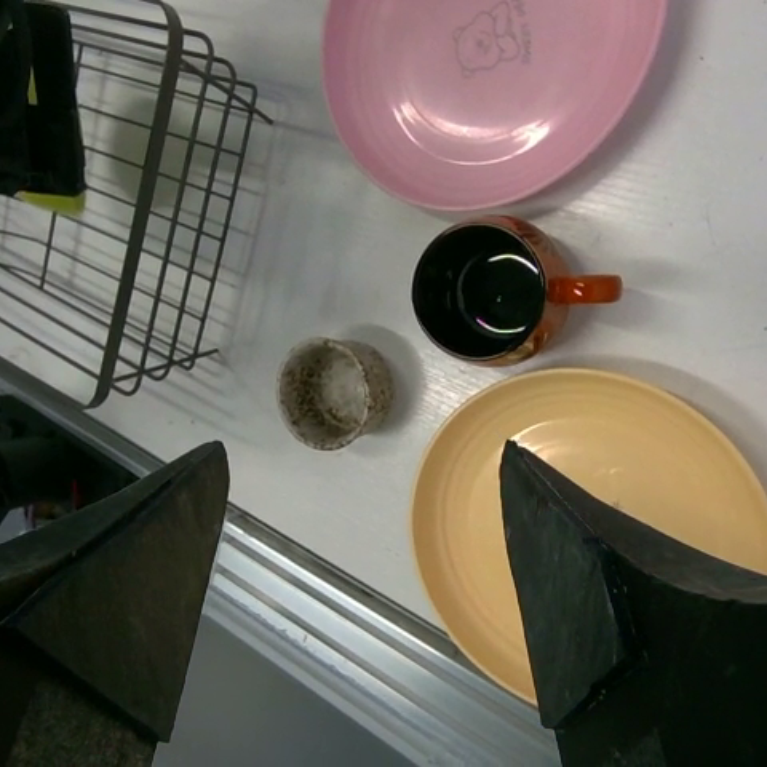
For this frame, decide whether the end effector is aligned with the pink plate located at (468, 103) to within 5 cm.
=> Nope.
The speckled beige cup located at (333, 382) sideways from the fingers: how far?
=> Roughly 3 cm to the left for the speckled beige cup located at (333, 382).
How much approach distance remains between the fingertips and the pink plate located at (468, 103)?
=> Looks like 28 cm.
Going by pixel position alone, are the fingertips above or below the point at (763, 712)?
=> In the photo, the fingertips are above the point at (763, 712).
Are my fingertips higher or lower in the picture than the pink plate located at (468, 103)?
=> In the picture, the fingertips appear lower than the pink plate located at (468, 103).
